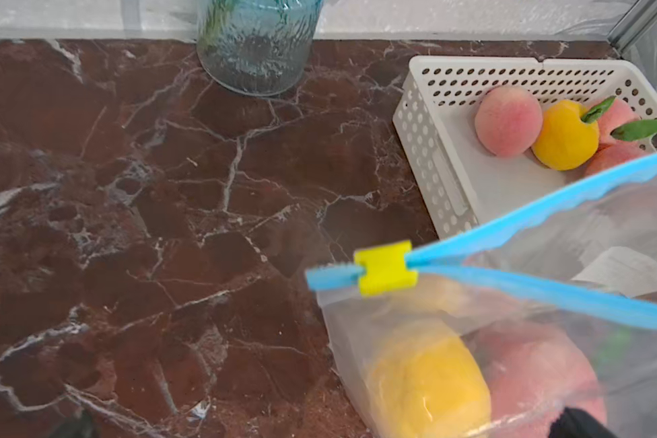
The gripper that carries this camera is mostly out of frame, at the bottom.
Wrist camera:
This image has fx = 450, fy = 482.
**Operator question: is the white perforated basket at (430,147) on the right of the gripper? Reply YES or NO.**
YES

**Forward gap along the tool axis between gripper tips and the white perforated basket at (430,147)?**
roughly 0.357 meters

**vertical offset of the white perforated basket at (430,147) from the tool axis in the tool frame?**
0.092 meters down

